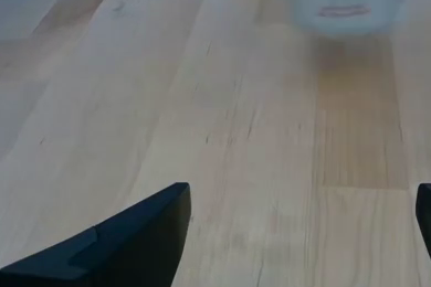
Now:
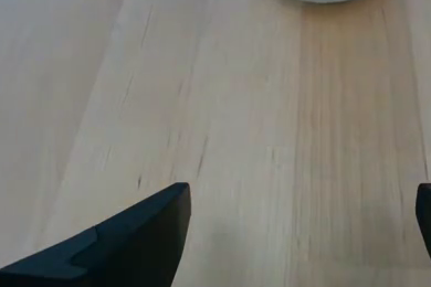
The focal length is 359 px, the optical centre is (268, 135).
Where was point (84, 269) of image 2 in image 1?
on the gripper
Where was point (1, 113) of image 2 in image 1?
[105, 99]
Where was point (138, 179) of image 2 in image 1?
[206, 139]
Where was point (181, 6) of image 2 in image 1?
[234, 36]
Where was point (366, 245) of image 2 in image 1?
[361, 177]
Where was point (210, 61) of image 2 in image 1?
[255, 70]
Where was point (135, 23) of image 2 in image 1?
[201, 46]
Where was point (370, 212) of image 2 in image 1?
[364, 158]
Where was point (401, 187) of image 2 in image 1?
[385, 144]
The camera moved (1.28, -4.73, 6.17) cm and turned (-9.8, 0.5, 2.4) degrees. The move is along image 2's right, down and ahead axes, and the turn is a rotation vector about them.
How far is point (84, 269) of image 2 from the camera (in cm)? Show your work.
Match in image 1: it moves with the camera, so can't triangulate
Estimated depth ≈ 5.8 cm
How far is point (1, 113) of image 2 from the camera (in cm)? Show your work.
Match in image 1: (105, 99)
Lens distortion: small
With the camera's turn undone = (105, 99) rotated by (9.8, -0.5, -2.4) degrees = (93, 42)
Shift in x = 93 − 1 = 92 px
Pixels from centre = 93 − 268 = -175 px
Depth = (focal length × move right − pixels from centre × move ahead) ÷ shift = (359 × 1.28 − (-175) × 6.17) ÷ 92 = (459.52 − (-1079.75)) ÷ 92 = 1539.27 ÷ 92 = 16.7 cm
